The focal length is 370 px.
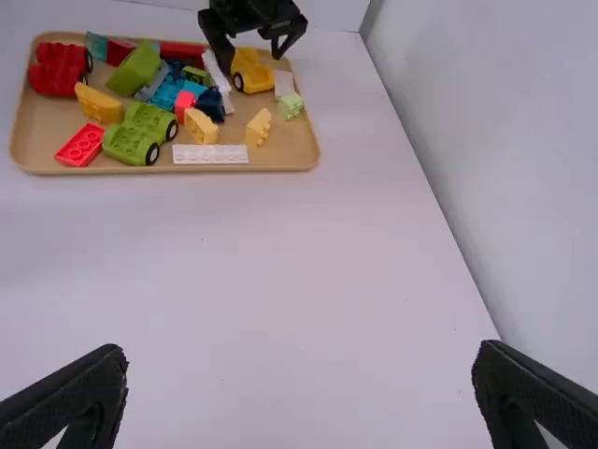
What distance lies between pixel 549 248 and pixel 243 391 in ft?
1.220

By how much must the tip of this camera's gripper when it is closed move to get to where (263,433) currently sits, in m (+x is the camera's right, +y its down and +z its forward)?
(-0.034, 0.152, 0.237)

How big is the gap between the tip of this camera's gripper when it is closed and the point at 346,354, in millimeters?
317

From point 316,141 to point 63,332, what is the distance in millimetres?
390

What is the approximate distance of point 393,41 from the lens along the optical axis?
69.3 cm

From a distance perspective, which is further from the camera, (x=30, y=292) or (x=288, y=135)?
(x=288, y=135)

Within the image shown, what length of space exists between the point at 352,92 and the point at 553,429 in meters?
0.649

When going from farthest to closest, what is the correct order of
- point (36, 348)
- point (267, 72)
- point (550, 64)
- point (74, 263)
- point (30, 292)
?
point (267, 72)
point (550, 64)
point (74, 263)
point (30, 292)
point (36, 348)

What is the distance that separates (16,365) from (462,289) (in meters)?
0.487

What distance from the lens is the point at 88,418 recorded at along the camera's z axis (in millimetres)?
83

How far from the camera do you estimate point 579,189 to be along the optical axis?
0.384m

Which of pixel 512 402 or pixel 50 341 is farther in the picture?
pixel 50 341

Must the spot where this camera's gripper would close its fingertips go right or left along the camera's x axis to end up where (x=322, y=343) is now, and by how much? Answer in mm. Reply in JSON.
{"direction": "right", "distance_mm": 24}

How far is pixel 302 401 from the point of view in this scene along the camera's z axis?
1.165 feet

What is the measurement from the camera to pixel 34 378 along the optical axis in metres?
0.311

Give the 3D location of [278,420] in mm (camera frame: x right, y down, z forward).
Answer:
(-20, 179, 341)

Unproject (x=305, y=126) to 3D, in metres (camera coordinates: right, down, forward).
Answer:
(0.008, -0.157, 0.564)

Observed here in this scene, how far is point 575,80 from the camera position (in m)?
0.386

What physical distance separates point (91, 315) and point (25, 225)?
12.5 cm

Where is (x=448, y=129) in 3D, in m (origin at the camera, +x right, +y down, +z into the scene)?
(0.230, -0.153, 0.564)

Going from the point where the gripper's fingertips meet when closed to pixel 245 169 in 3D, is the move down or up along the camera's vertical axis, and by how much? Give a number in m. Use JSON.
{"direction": "up", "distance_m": 0.113}

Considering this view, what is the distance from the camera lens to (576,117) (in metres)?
0.385

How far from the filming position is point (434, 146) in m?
0.597

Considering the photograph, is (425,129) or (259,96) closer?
(259,96)

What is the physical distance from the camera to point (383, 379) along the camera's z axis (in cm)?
38.7

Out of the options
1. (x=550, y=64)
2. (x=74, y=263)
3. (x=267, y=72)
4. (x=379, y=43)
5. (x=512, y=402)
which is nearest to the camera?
(x=512, y=402)

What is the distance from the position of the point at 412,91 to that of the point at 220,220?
42.8 centimetres
